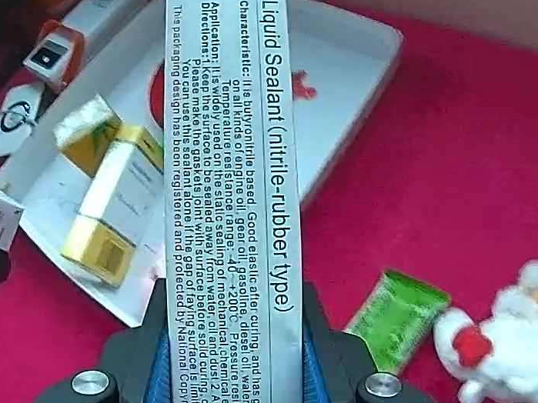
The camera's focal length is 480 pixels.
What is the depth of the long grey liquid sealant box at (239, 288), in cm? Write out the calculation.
Real size ≈ 2.8 cm
Edges: (168, 291), (300, 287)
Size in pixels = sqrt((300 - 168)^2 + (291 - 287)^2) = 132 px
Depth = focal length * real size / size in pixels = 480 * 2.8 / 132 = 10.2 cm
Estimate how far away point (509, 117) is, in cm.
33.2
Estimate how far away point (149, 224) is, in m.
0.380
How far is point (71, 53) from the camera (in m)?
0.470
